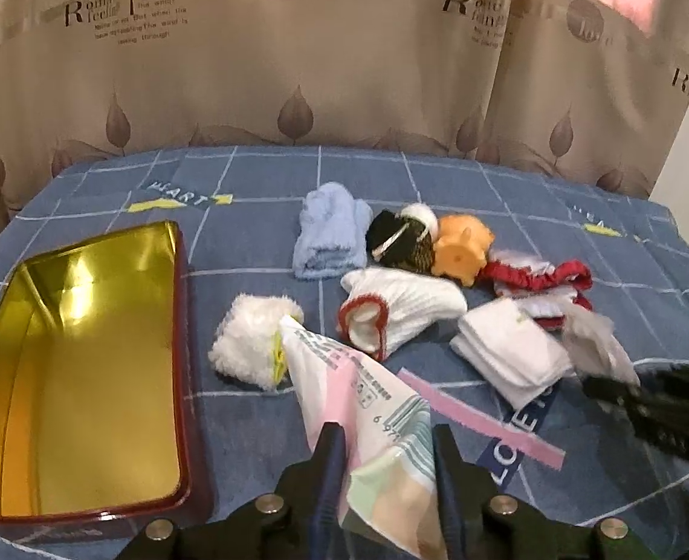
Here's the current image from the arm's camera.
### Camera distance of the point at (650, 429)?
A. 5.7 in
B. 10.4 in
A. 5.7 in

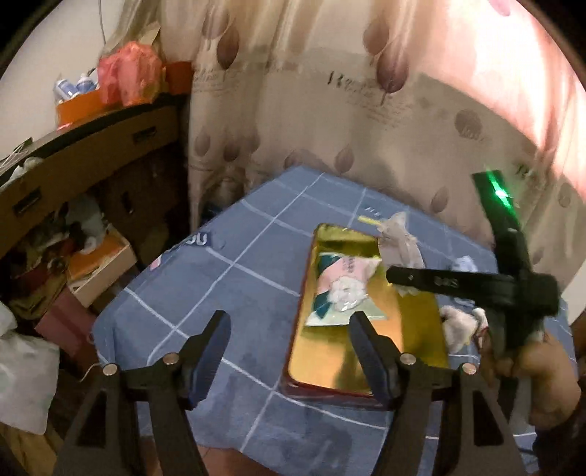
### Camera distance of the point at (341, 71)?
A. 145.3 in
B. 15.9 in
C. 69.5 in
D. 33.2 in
B. 15.9 in

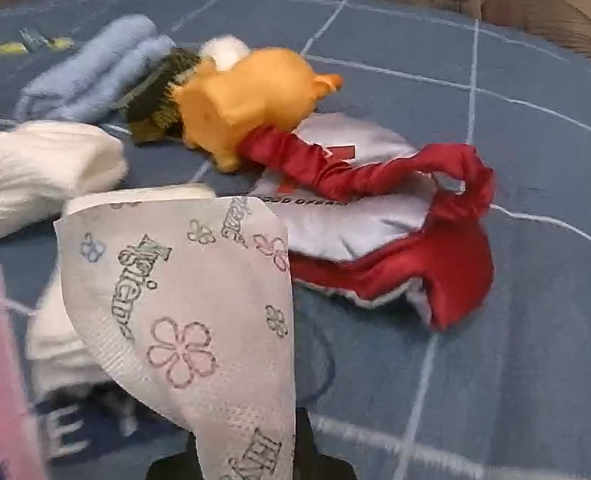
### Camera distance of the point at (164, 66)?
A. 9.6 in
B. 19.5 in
A. 9.6 in

